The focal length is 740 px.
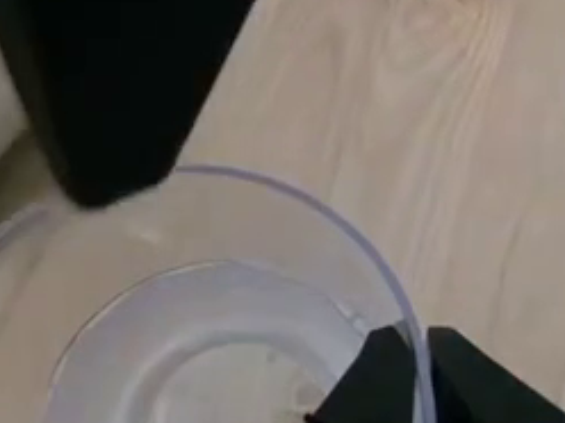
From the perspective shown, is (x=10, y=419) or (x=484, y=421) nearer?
(x=484, y=421)

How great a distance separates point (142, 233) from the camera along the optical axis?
0.879 feet

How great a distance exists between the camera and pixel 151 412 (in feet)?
0.505

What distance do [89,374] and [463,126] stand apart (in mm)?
178

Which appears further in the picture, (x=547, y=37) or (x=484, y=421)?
(x=547, y=37)

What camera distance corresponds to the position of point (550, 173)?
263mm

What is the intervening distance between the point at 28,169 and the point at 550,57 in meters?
0.204

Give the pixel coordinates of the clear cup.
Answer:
[160, 392]

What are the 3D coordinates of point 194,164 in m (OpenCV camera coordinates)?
(-0.032, -0.017, 0.277)

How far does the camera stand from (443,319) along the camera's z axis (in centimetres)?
24.2

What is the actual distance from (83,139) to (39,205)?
0.712 ft

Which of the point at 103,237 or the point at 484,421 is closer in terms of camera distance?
the point at 484,421

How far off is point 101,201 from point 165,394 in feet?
0.283

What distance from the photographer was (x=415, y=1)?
30.5 cm

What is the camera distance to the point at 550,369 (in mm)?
231

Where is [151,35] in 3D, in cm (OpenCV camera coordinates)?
(-1.1, -1.5, 6.5)

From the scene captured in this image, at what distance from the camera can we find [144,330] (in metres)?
0.152

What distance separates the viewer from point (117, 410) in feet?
0.497
